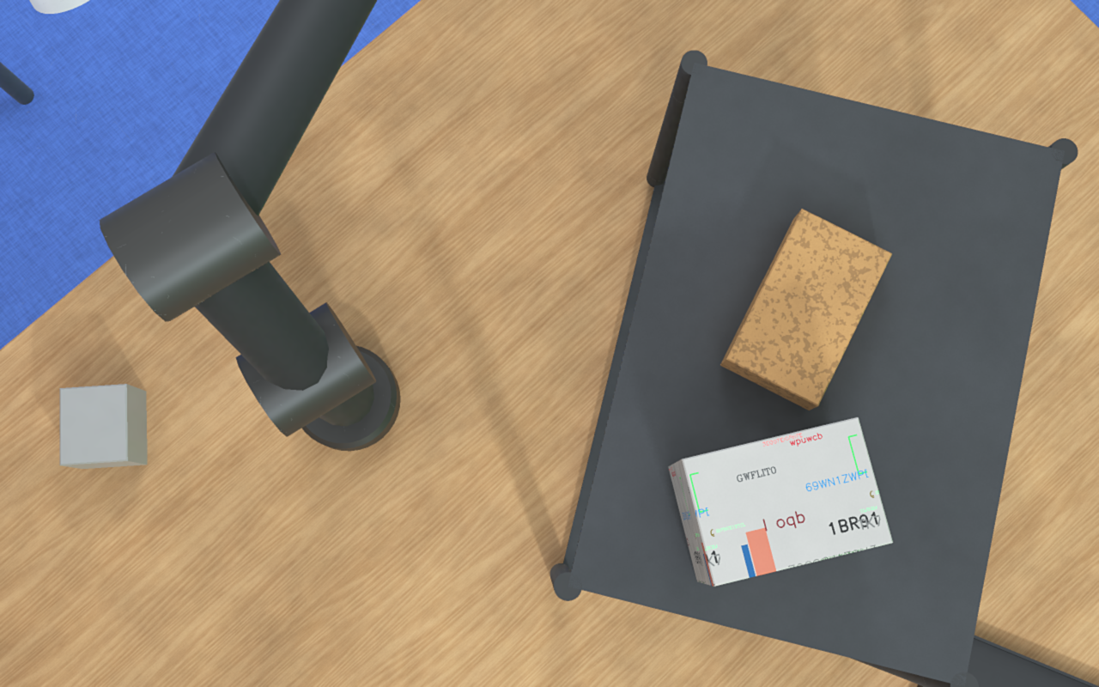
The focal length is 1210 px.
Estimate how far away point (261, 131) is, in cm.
65.7
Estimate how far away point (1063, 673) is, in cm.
95.4
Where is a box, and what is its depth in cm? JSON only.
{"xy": [806, 310], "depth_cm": 72.7}
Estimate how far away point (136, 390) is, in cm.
97.2
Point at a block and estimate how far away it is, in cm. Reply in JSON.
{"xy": [102, 426], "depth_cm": 94.2}
